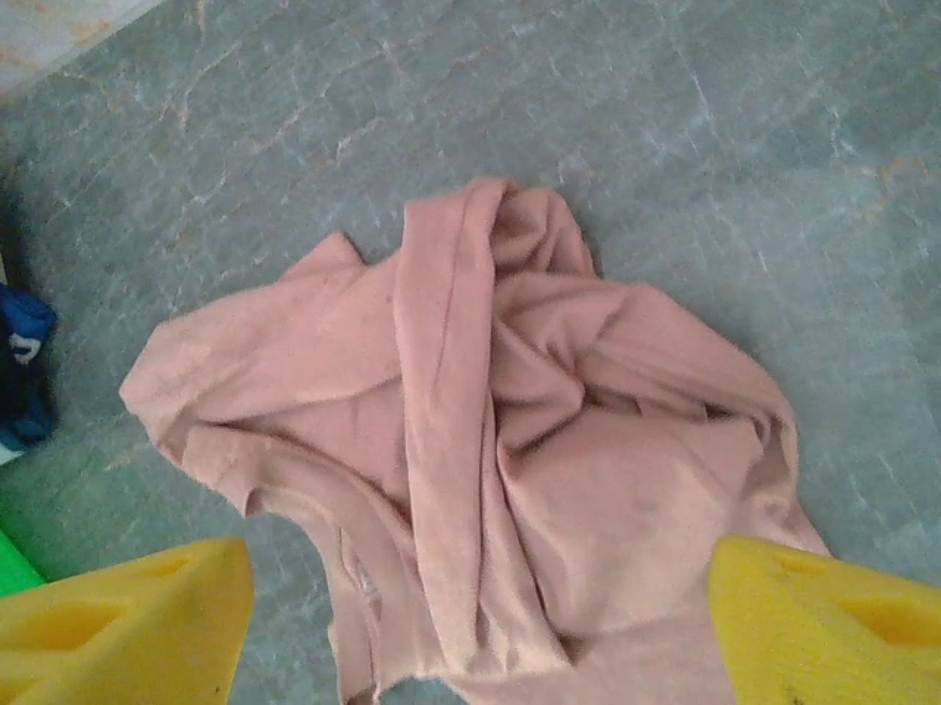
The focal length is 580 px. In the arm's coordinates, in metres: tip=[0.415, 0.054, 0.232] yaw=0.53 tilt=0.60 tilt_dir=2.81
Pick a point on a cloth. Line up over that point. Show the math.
Cloth: pixel (515, 448)
Spot straight below the gripper: (636, 424)
Error right in the image ≈ -0.049 m
Error up in the image ≈ -0.011 m
Image right, in the arm's axes = (cos(yaw), sin(yaw)) = (cos(0.53), sin(0.53)) = (0.863, 0.506)
Image up, in the arm's axes = (-sin(yaw), cos(yaw)) = (-0.506, 0.863)
Move = error right × image right + error up × image up = -0.049 × (0.863, 0.506) + (-0.011) × (-0.506, 0.863) = (-0.037, -0.034) m
New position = tip + move = (0.415, 0.054) + (-0.037, -0.034) = (0.378, 0.020) m
Distance to move = √((-0.037)² + (-0.034)²) = 0.050 m
Already lined up (within 0.02 m)? 0.050 ≥ 0.02, so no
